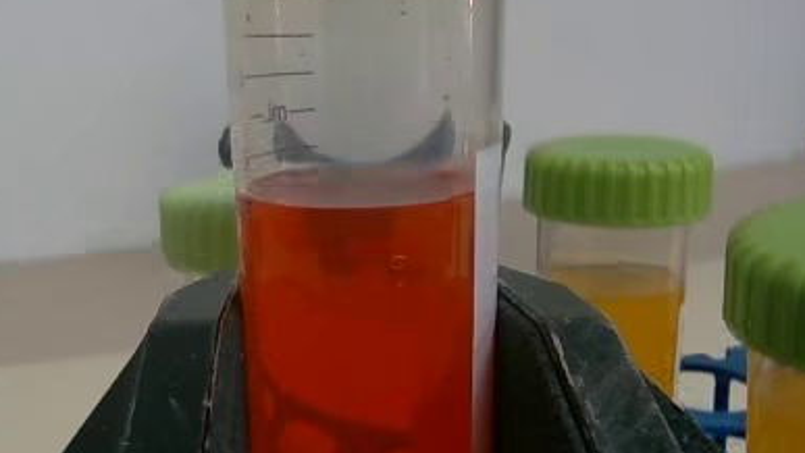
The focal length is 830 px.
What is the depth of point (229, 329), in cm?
8.2
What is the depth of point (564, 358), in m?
0.070
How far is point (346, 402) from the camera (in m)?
0.077
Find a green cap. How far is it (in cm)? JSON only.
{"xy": [602, 179], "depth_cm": 15.3}
